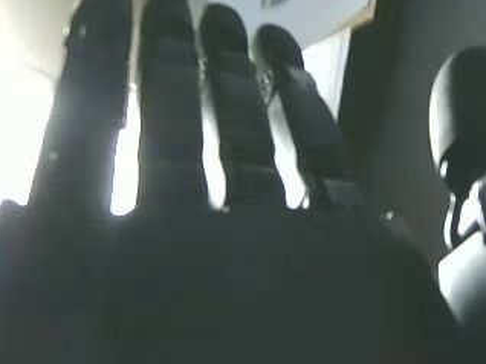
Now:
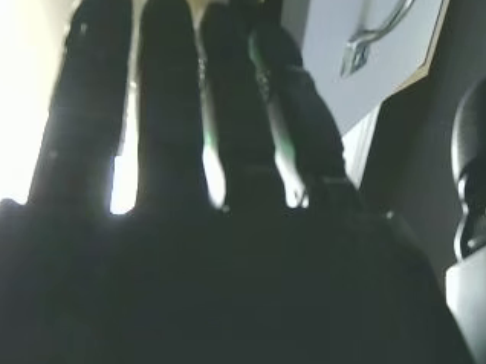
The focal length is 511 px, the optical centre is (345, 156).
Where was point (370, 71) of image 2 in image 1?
[298, 6]
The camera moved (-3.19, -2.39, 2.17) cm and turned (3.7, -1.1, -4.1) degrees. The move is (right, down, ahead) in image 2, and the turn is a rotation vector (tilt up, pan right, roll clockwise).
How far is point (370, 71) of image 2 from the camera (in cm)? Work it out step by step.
Match in image 1: (298, 6)
Lens distortion: small
Without the rotation = (298, 6) rotated by (-3.7, 1.1, 4.1) degrees = (318, 39)
Shift in x = 318 - 370 = -52 px
Pixels from centre = 318 - 345 = -27 px
Depth = (focal length * move right - pixels from centre * move ahead) / shift = (511 * (-3.19) - (-27) * 2.17) / (-52) = (-1630.09 - (-58.59)) / (-52) = -1571.5 / (-52) = 30.2 cm
